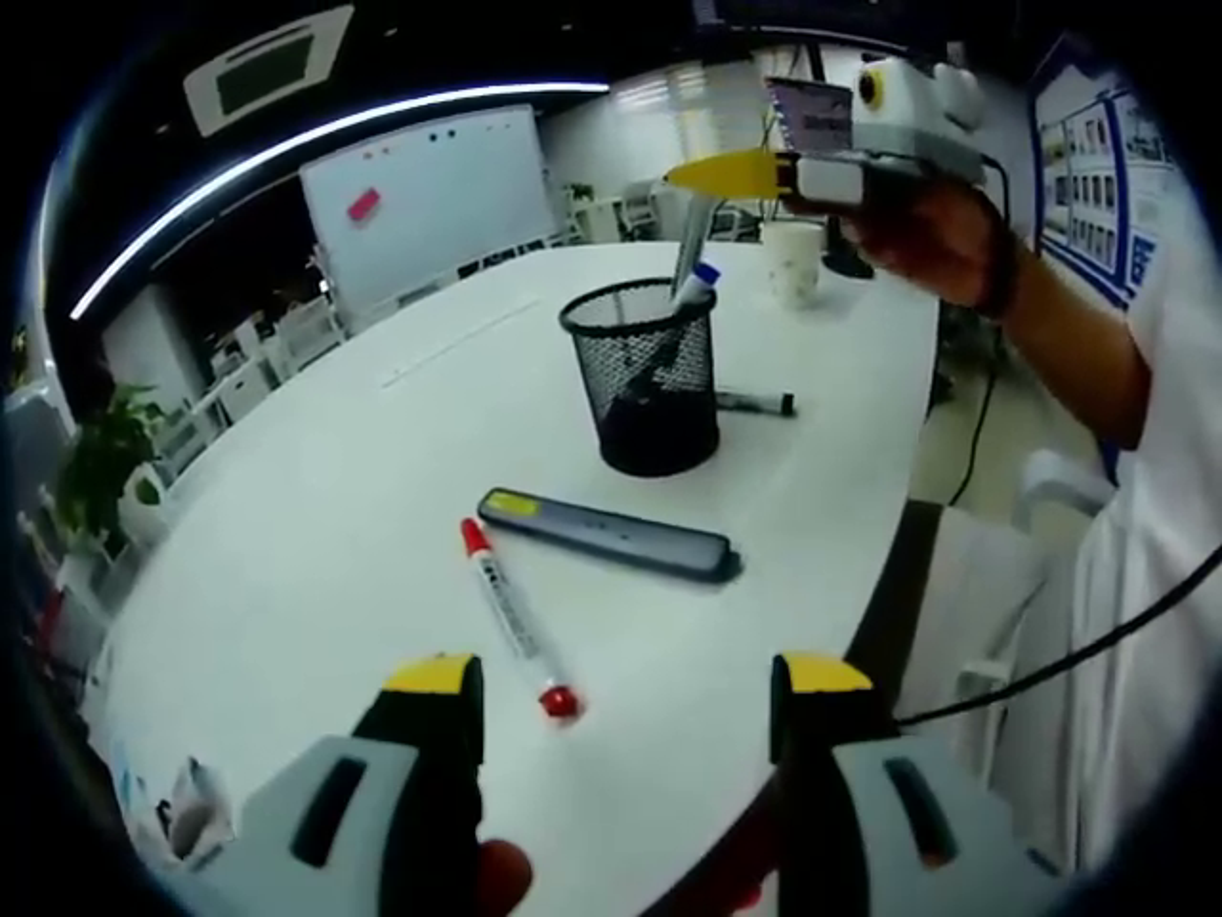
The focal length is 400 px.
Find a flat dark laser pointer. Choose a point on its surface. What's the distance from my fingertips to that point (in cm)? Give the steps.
Where the fingertips would meet: pixel (617, 619), depth ≈ 12.4 cm
Flat dark laser pointer: pixel (611, 533), depth ≈ 19.9 cm
Ahead = object depth − fingertip depth = 19.9 − 12.4 = 7.5 cm
Right of the fingertips ≈ -0.4 cm
Down from the fingertips ≈ -1.6 cm
Total distance = √(ahead² + right² + down²) = √(7.5² + (-0.4)² + (-1.6)²) = 7.7 cm
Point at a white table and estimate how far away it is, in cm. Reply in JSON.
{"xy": [325, 495], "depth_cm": 30.7}
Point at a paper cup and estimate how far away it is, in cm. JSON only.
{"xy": [799, 258], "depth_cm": 37.5}
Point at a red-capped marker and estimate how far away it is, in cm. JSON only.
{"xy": [510, 610], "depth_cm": 17.2}
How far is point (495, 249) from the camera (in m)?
1.278
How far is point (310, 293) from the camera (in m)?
3.662
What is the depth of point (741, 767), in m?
0.112
